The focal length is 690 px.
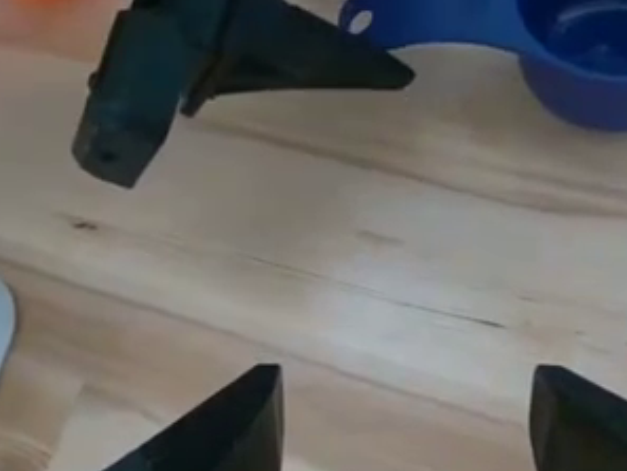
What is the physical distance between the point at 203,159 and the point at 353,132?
6.2 centimetres

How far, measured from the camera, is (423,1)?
227mm

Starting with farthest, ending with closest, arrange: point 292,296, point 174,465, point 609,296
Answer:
1. point 292,296
2. point 609,296
3. point 174,465

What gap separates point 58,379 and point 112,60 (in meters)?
0.139

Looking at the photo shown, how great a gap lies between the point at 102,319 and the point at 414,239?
0.123 metres

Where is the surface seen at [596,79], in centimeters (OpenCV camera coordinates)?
(8.3, -4.5, 19.8)

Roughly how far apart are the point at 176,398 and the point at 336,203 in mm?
92

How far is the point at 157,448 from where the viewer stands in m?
0.074

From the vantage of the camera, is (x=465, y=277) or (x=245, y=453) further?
(x=465, y=277)

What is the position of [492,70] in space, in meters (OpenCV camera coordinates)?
(0.068, -0.062, 0.260)

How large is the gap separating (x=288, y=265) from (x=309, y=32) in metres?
0.084

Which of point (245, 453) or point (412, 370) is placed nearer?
point (245, 453)

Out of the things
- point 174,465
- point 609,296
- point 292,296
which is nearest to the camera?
point 174,465

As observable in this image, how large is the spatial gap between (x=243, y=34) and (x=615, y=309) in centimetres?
14.2

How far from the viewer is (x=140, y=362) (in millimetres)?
255

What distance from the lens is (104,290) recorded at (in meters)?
0.270

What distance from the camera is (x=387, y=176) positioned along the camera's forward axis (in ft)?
0.838

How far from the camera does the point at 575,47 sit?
9.64 inches

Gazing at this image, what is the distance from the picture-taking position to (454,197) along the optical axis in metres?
0.245

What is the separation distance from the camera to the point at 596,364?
21.1 centimetres

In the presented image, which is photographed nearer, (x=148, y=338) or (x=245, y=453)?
(x=245, y=453)

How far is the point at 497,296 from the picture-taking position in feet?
0.747

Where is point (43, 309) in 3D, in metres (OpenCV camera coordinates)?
(-0.107, 0.030, 0.275)
